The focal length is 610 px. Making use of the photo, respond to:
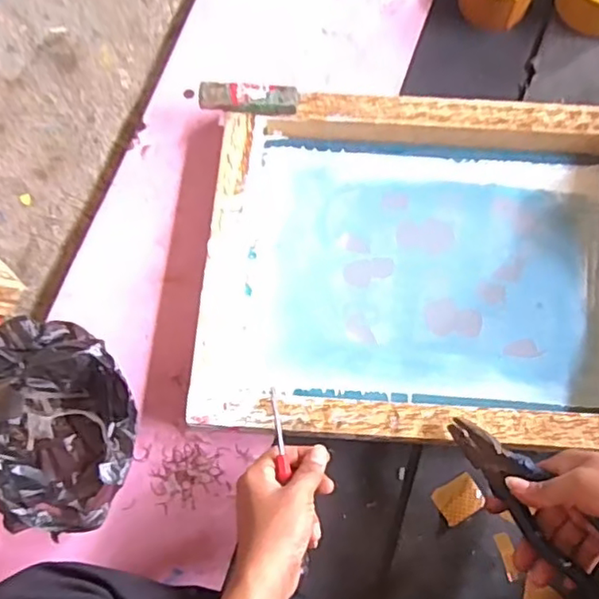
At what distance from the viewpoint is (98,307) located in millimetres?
664

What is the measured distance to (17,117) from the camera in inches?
30.21

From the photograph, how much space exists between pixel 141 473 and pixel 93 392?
0.094 m

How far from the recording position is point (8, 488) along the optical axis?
1.590 feet

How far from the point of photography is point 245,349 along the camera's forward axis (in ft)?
2.050

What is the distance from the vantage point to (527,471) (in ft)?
1.603

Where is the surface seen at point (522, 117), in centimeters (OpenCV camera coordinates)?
(23.9, -18.9, 67.6)

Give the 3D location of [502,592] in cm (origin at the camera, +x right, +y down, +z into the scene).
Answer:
(19.4, 28.0, 54.3)

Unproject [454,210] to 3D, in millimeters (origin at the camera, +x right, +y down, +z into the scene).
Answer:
(170, -92, 680)

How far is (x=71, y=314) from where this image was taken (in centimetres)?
65.8

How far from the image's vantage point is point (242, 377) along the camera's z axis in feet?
2.005

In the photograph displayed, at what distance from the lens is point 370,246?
67.3cm

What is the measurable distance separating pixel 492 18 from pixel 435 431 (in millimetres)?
493

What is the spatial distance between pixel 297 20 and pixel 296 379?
0.436m

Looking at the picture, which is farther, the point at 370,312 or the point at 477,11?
the point at 477,11

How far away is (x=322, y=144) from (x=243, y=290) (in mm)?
196

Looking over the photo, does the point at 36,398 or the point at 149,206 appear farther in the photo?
the point at 149,206

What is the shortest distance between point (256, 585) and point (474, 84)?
61.1 centimetres

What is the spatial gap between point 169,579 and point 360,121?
51.1 cm

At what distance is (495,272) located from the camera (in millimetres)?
654
